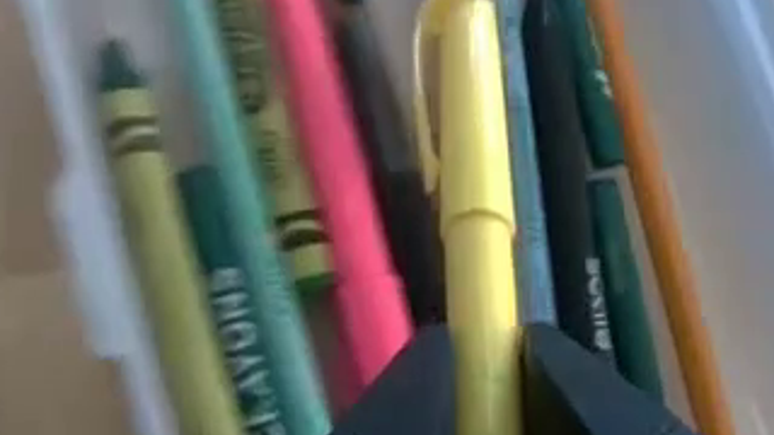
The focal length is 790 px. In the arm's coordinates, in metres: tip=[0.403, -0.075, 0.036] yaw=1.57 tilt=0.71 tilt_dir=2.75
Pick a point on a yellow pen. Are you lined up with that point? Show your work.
Yellow pen: pixel (480, 245)
Spot straight below the gripper: (392, 382)
Error right in the image ≈ -0.003 m
Error up in the image ≈ 0.013 m
Image right, in the arm's axes = (cos(yaw), sin(yaw)) = (cos(1.57), sin(1.57)) = (0.001, 1.000)
Image up, in the arm's axes = (-sin(yaw), cos(yaw)) = (-1.000, 0.001)
Move = error right · image right + error up · image up = -0.003 · (0.001, 1.000) + 0.013 · (-1.000, 0.001) = (-0.013, -0.003) m
Target = tip + move = (0.403, -0.075) + (-0.013, -0.003) = (0.390, -0.078) m
Length of the move = √((-0.013)² + (-0.003)²) = 0.013 m
Lined up (within 0.02 m)? 0.013 < 0.02, so yes
